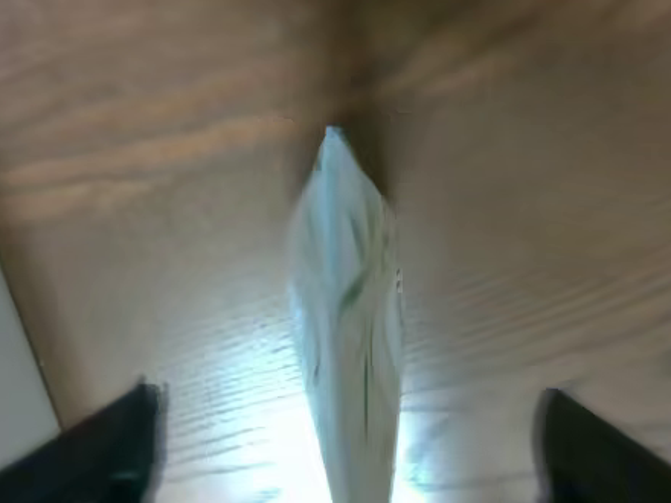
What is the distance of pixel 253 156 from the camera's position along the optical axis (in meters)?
0.266

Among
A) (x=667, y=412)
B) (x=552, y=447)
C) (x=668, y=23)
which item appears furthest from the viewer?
(x=667, y=412)

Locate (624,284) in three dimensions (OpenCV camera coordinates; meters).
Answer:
(0.165, 0.019, 0.277)

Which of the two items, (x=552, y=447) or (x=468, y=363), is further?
(x=468, y=363)

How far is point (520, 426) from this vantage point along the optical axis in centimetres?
29.2

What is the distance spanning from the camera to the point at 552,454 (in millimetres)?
86

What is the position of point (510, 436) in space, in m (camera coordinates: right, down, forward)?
(0.105, 0.111, 0.293)

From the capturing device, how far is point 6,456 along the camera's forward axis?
0.810ft

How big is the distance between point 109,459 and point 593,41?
0.286m

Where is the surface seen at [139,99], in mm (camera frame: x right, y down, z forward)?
(-103, -80, 261)

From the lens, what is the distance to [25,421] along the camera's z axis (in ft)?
0.870

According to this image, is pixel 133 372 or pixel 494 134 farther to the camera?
pixel 133 372

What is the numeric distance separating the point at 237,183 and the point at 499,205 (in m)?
0.144

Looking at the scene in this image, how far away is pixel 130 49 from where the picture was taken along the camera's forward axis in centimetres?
25.7

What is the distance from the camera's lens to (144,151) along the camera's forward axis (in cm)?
26.6

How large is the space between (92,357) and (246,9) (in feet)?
0.687

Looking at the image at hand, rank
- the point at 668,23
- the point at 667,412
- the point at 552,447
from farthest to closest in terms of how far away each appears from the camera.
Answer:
the point at 667,412 → the point at 668,23 → the point at 552,447

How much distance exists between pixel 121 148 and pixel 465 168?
185mm

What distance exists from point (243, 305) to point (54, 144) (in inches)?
5.22

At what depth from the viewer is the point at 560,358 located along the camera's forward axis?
28.5 cm

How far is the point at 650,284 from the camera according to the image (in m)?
0.277

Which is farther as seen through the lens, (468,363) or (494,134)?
(468,363)

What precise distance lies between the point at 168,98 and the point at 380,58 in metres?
0.113
